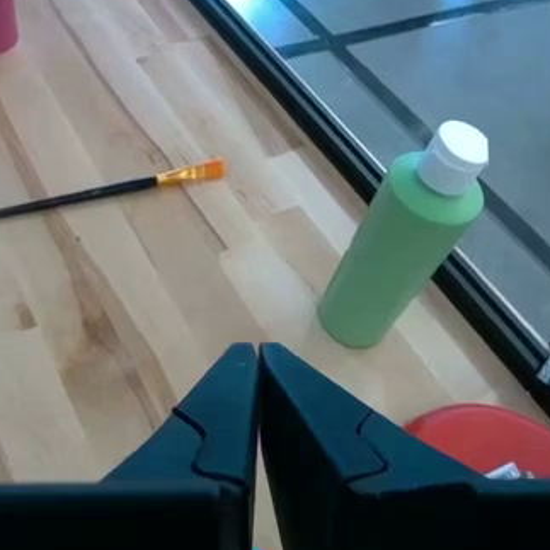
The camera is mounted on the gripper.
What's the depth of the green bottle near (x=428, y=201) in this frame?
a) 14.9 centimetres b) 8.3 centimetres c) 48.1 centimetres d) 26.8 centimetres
d

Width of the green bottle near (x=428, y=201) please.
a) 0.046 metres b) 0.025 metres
a

